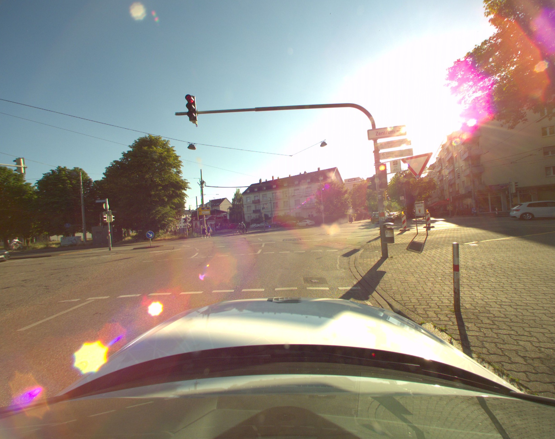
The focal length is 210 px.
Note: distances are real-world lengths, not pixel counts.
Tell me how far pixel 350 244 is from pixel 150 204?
3048 cm

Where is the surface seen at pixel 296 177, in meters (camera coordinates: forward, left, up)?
(75.89, -5.63, 14.62)

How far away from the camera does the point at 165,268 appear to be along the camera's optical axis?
758 centimetres

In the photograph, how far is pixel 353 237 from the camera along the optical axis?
1352 centimetres

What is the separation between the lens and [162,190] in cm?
2991

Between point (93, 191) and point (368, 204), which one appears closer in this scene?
point (93, 191)

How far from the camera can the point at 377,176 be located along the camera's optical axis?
22.7 ft

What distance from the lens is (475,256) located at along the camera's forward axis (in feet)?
19.1

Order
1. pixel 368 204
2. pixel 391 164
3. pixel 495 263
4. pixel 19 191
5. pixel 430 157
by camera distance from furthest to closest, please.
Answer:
pixel 368 204
pixel 19 191
pixel 391 164
pixel 430 157
pixel 495 263

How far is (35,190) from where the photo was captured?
123 ft

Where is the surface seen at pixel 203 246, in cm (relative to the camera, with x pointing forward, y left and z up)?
(1419, 532, -188)

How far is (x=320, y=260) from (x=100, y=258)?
13.4 m

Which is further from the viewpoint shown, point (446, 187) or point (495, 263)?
point (446, 187)

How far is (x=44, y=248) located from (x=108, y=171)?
14008mm

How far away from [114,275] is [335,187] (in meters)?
45.6

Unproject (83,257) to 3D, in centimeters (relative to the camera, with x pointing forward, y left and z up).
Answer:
(1384, 1317, -256)

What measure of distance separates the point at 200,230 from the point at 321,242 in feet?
85.5

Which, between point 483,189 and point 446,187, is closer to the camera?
point 483,189

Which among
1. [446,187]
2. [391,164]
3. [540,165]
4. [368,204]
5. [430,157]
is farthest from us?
[368,204]

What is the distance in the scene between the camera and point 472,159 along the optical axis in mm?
34655

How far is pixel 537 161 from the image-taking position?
28.9 m

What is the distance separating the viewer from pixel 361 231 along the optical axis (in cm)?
1766

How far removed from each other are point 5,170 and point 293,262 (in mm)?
53300
